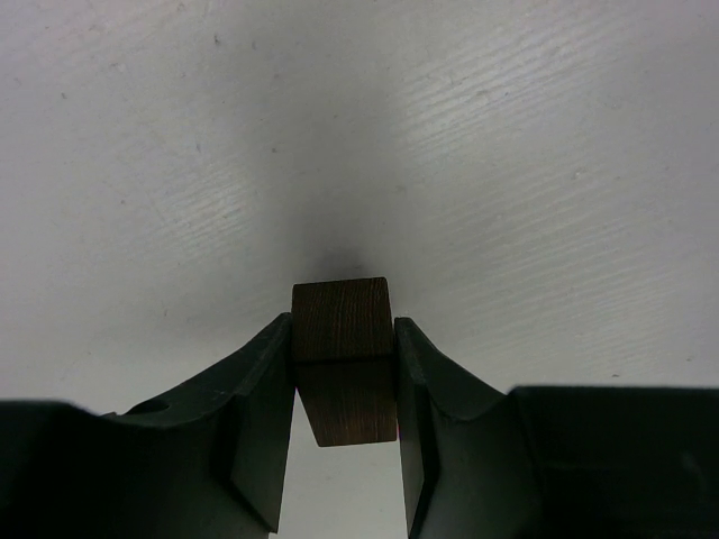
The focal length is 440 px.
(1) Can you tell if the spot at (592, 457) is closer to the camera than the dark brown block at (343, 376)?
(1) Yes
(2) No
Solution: (1) Yes
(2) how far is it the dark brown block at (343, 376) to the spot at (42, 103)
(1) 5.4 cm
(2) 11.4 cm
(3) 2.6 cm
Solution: (2) 11.4 cm
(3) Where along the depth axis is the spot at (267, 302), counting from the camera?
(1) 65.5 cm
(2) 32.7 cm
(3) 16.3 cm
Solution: (3) 16.3 cm
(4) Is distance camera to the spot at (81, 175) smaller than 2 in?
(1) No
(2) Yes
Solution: (1) No
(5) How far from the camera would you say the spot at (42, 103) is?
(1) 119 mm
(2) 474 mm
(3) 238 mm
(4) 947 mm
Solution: (1) 119 mm
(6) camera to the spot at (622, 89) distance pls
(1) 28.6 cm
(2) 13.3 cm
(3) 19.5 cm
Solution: (2) 13.3 cm
